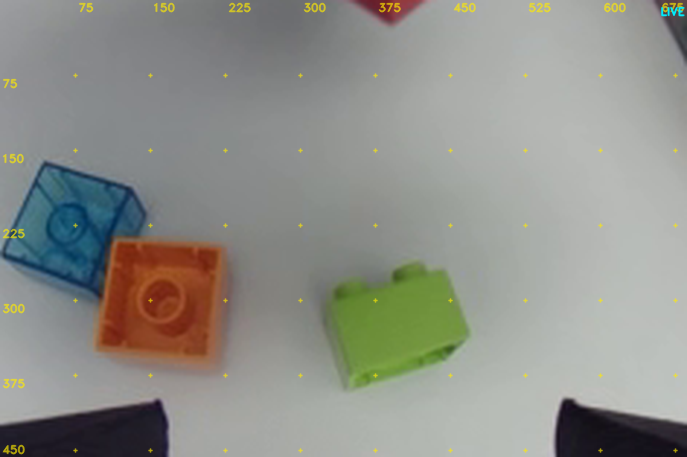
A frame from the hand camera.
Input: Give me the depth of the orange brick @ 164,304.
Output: 7.0 in or so.
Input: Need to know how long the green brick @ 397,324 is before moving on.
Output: My estimate is 1.3 in.
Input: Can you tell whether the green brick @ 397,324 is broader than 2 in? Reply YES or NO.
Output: NO
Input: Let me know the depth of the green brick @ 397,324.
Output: The camera is 6.4 in from the green brick @ 397,324.
